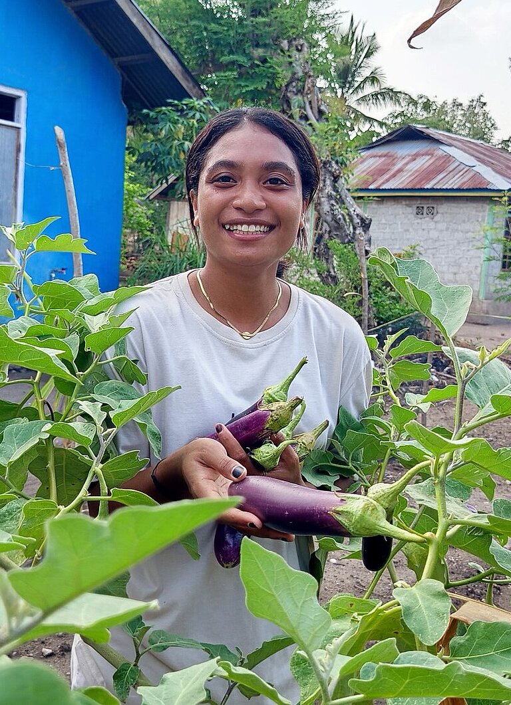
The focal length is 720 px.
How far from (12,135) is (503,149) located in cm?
1864

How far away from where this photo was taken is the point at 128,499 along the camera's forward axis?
761 mm

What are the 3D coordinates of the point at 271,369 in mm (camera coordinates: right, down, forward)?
(29, 31, 1324)

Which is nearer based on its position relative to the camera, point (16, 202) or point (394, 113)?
point (16, 202)

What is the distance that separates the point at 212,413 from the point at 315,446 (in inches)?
7.4

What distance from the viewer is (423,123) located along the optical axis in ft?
100

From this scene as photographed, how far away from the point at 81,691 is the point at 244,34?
33.8 feet

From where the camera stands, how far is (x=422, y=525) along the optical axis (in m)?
0.96

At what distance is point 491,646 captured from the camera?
25.4 inches

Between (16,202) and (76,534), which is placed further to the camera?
(16,202)

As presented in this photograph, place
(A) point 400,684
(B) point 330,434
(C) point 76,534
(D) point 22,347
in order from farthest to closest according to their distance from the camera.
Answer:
(B) point 330,434 → (D) point 22,347 → (A) point 400,684 → (C) point 76,534

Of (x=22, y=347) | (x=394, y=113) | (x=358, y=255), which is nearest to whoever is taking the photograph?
(x=22, y=347)

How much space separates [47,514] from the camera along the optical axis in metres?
0.75

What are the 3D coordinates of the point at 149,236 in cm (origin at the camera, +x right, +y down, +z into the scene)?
(-128, -139, 866)

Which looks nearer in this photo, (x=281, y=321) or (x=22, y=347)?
(x=22, y=347)

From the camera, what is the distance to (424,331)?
314 inches

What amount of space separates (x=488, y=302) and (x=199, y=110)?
8293 millimetres

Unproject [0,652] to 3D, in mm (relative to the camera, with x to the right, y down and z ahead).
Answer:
(-122, 143, 343)

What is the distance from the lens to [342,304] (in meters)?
6.87

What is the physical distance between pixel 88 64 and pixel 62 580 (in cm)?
656

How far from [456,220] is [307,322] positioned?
1313 cm

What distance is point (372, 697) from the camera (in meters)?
0.48

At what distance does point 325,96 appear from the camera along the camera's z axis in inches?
292
